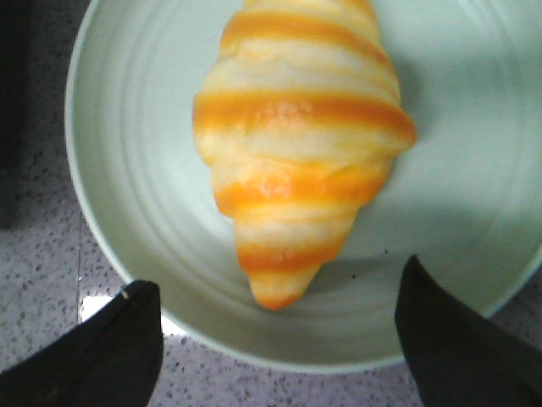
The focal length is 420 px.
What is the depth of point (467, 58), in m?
0.176
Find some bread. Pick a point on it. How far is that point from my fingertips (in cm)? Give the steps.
Where the fingertips would meet: pixel (279, 308), depth: about 11.7 cm
Bread: pixel (301, 125), depth: about 13.6 cm
Ahead = object depth - fingertip depth = 13.6 - 11.7 = 1.9 cm
Right of the fingertips: about 0.8 cm
Down from the fingertips: about -5.4 cm
Distance = sqrt(ahead^2 + right^2 + down^2) = sqrt(1.9^2 + 0.8^2 + (-5.4)^2) = 5.8 cm
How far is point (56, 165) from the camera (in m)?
0.199
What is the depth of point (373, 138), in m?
0.139
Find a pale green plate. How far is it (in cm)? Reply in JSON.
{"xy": [460, 203], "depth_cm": 17.2}
